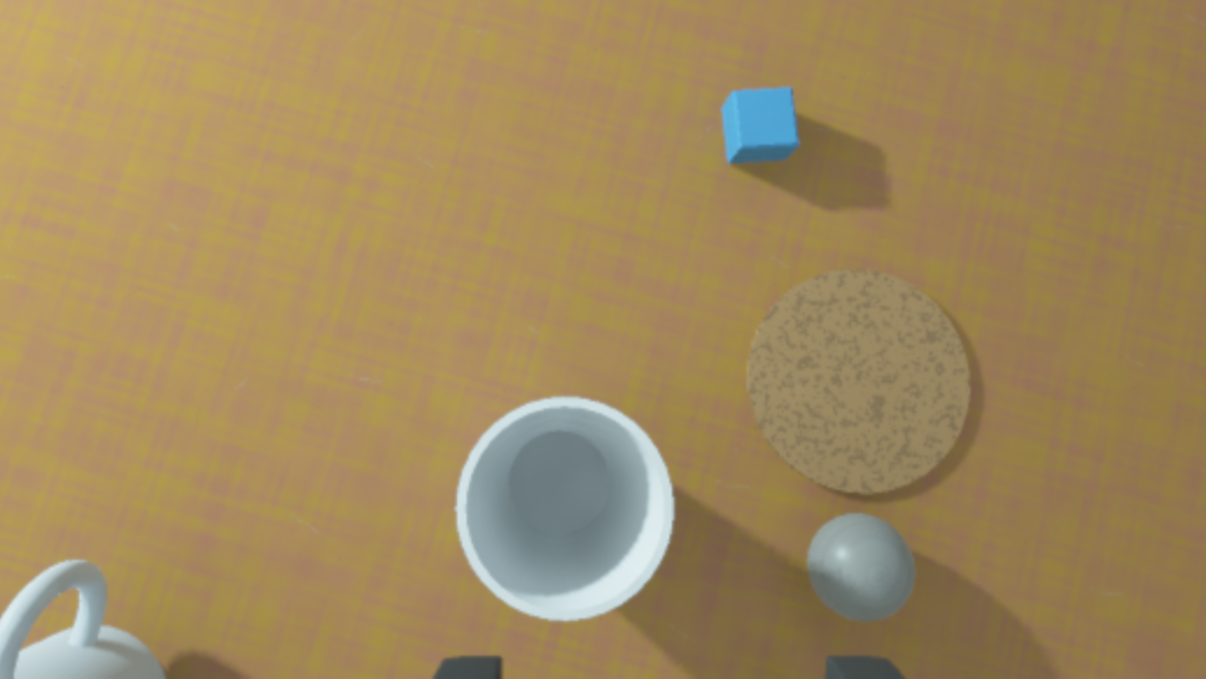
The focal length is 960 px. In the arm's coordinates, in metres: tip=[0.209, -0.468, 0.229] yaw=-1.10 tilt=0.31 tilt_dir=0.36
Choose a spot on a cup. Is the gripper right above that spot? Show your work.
Cup: at (565, 509)
Where the gripper would land: (574, 475)
Error right in the picture ≈ -0.004 m
Error up in the picture ≈ -0.015 m
Picture right, in the arm's axes = (cos(yaw), sin(yaw)) = (cos(-1.10), sin(-1.10)) = (0.454, -0.891)
Picture up, in the arm's axes = (-sin(yaw), cos(yaw)) = (0.891, 0.454)
Move = error right × picture right + error up × picture up = -0.004 × (0.454, -0.891) + (-0.015) × (0.891, 0.454) = (-0.015, -0.003) m
Target = tip + move = (0.209, -0.468) + (-0.015, -0.003) = (0.194, -0.471) m
Distance to move = √((-0.015)² + (-0.003)²) = 0.015 m
Lined up (within 0.02 m)? 0.015 < 0.02, so yes
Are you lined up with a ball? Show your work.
Ball: at (861, 568)
Where the gripper would land: (574, 475)
Error right in the picture ≈ 0.112 m
Error up in the picture ≈ -0.033 m
Picture right, in the arm's axes = (cos(yaw), sin(yaw)) = (cos(-1.10), sin(-1.10)) = (0.454, -0.891)
Picture up, in the arm's axes = (-sin(yaw), cos(yaw)) = (0.891, 0.454)
Move = error right × picture right + error up × picture up = 0.112 × (0.454, -0.891) + (-0.033) × (0.891, 0.454) = (0.021, -0.115) m
Target = tip + move = (0.209, -0.468) + (0.021, -0.115) = (0.230, -0.583) m
Distance to move = √(0.021² + (-0.115)²) = 0.117 m
Lined up (within 0.02 m)? 0.117 ≥ 0.02, so no
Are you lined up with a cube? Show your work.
Cube: at (759, 124)
Where the gripper would land: (574, 475)
Error right in the picture ≈ 0.080 m
Error up in the picture ≈ 0.152 m
Picture right, in the arm's axes = (cos(yaw), sin(yaw)) = (cos(-1.10), sin(-1.10)) = (0.454, -0.891)
Picture up, in the arm's axes = (-sin(yaw), cos(yaw)) = (0.891, 0.454)
Move = error right × picture right + error up × picture up = 0.080 × (0.454, -0.891) + 0.152 × (0.891, 0.454) = (0.172, -0.002) m
Target = tip + move = (0.209, -0.468) + (0.172, -0.002) = (0.381, -0.470) m
Distance to move = √(0.172² + (-0.002)²) = 0.172 m
Lined up (within 0.02 m)? 0.172 ≥ 0.02, so no
